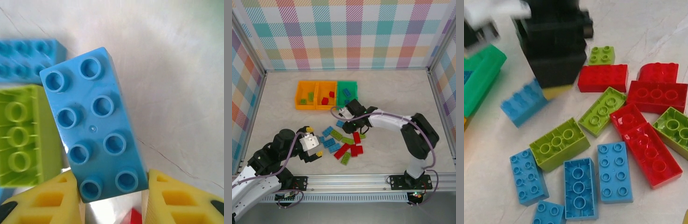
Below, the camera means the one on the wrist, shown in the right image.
Question: What about the held blue lego @ (x=523, y=102), within 0.4 meters of the jaw tips? Reply YES or NO.
Answer: YES.

